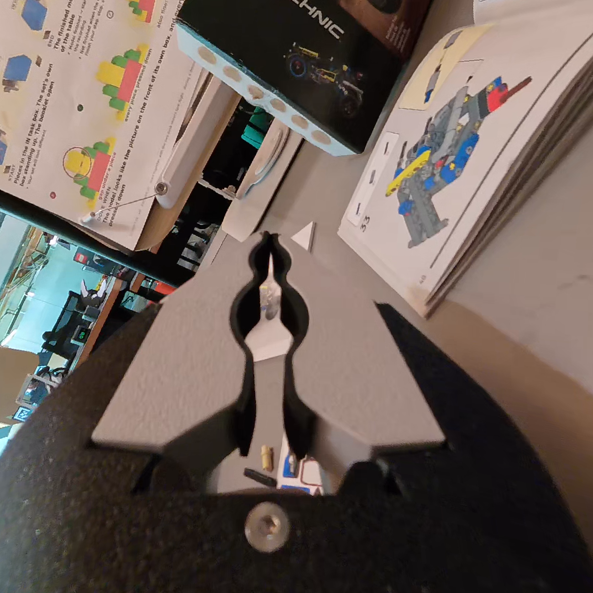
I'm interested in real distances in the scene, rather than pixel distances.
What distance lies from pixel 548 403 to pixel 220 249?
1.408 ft

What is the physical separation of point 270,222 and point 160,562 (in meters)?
0.334

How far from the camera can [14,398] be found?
5.302 ft

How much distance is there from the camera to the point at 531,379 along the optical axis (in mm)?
114

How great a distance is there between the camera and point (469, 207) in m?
0.146

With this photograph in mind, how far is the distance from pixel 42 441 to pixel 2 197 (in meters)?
0.738

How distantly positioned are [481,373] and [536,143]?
83 mm

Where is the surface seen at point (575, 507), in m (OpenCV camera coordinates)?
(0.066, 0.050, 0.096)

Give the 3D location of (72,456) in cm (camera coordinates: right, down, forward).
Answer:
(-3.8, 2.7, 6.2)

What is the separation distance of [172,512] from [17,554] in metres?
0.022

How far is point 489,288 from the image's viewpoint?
136mm

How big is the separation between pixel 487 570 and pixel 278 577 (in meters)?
0.026

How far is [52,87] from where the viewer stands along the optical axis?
1.049 feet

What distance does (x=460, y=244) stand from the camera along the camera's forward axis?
0.477 ft

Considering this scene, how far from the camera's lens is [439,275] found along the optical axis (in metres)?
0.151

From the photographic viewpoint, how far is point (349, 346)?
0.086m

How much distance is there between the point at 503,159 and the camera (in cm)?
13.8

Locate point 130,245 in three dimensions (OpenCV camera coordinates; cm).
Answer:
(-15.4, -4.9, 32.7)
